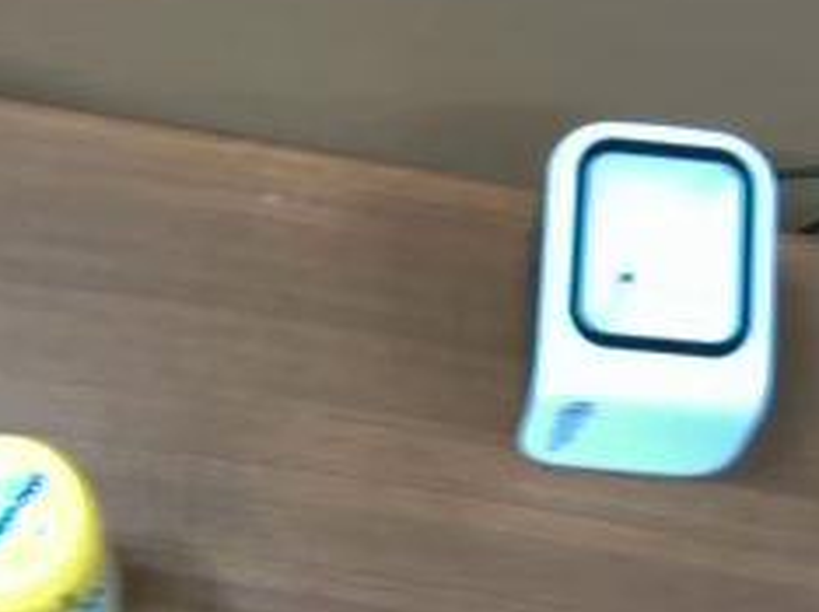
Next: overall length of the small box. Answer in inches. -> It measures roughly 5.4 in.
Exceeds 5 in in width: the small box? -> no
